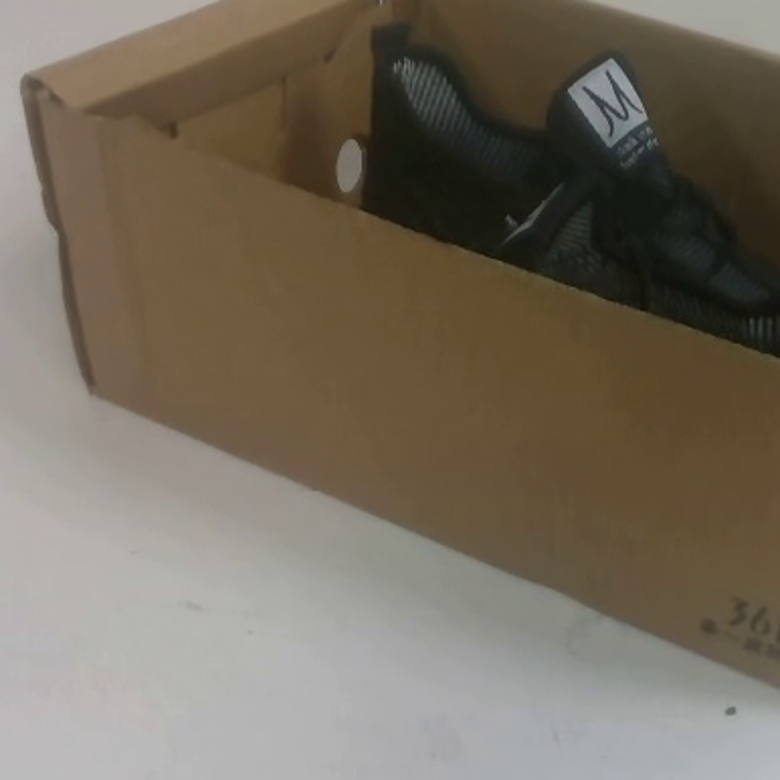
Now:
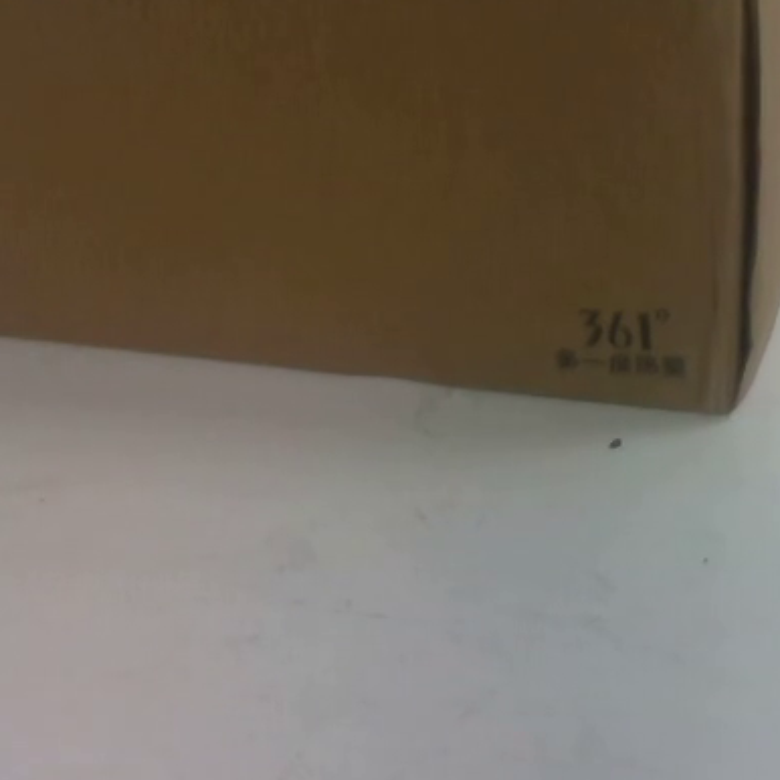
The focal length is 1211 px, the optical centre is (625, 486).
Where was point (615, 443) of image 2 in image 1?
[731, 710]
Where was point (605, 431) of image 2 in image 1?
[725, 695]
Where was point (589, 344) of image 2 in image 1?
[731, 623]
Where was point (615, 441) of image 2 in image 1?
[731, 708]
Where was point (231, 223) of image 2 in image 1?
[466, 445]
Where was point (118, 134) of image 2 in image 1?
[398, 358]
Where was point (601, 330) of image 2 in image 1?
[745, 616]
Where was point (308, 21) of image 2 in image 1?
[584, 339]
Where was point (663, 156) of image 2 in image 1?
out of view
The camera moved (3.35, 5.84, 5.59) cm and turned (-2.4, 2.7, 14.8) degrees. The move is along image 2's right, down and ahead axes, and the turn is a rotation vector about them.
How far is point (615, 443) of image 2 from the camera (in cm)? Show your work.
Same point in image 1: (731, 710)
Lens distortion: small
With the camera's turn undone = (731, 710) rotated by (2.4, -2.7, -14.8) degrees = (720, 631)
Parallax in y = 631 − 443 = 188 px
Pixels from centre = 631 − 486 = 145 px
Depth = (focal length × move down − pixels from centre × move ahead) ÷ parallax = (1211 × 5.84 − 145 × 5.59) ÷ 188 = (7072.24 − 810.55) ÷ 188 = 6261.69 ÷ 188 = 33.3 cm
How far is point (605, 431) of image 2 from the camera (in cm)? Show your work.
Same point in image 1: (725, 695)
Lens distortion: small
With the camera's turn undone = (725, 695) rotated by (2.4, -2.7, -14.8) degrees = (711, 618)
Parallax in y = 618 − 431 = 187 px
Pixels from centre = 618 − 486 = 132 px
Depth = (focal length × move down − pixels from centre × move ahead) ÷ parallax = (1211 × 5.84 − 132 × 5.59) ÷ 187 = (7072.24 − 737.88) ÷ 187 = 6334.36 ÷ 187 = 33.9 cm
